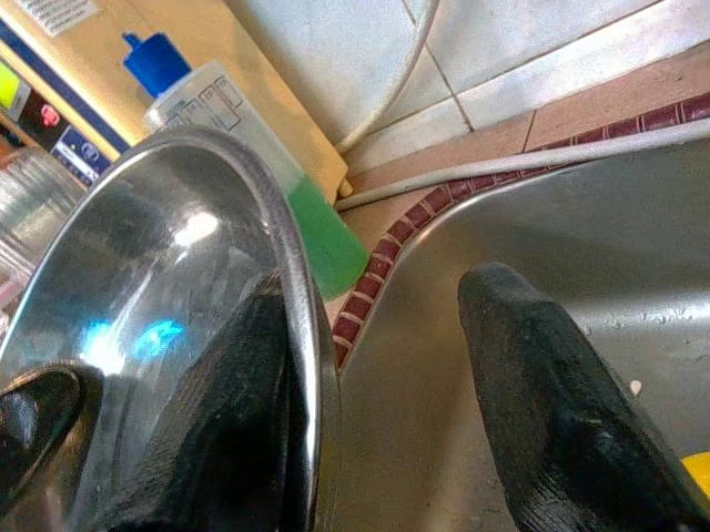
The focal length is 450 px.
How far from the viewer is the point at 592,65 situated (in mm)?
312

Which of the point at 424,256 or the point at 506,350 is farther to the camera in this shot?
the point at 424,256

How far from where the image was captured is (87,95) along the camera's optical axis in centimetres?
27.7

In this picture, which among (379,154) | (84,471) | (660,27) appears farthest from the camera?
(379,154)

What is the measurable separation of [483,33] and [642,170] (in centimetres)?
15.4

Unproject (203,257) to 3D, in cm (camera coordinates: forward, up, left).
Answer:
(16.2, 0.1, 5.5)

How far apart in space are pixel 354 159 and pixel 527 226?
20.5 centimetres

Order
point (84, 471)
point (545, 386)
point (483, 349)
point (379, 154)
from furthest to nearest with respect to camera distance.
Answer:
point (379, 154)
point (84, 471)
point (483, 349)
point (545, 386)

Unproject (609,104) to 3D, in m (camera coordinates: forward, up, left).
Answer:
(0.294, 0.104, -0.170)

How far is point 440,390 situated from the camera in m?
0.339

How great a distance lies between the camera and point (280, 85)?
1.282 ft

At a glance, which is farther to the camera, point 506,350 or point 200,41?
point 200,41

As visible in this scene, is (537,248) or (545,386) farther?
(537,248)

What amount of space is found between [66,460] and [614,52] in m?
0.378

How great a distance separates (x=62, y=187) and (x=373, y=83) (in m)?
0.271

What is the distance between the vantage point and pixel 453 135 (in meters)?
0.397

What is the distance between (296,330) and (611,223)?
282 millimetres

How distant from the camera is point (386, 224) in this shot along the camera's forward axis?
36.5cm

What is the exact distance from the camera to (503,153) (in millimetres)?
333

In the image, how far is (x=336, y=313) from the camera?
31.5 centimetres

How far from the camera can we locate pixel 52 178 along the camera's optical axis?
345 mm

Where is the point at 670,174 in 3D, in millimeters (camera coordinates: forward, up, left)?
(252, 49, -181)

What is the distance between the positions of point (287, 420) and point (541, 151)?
28.1 centimetres
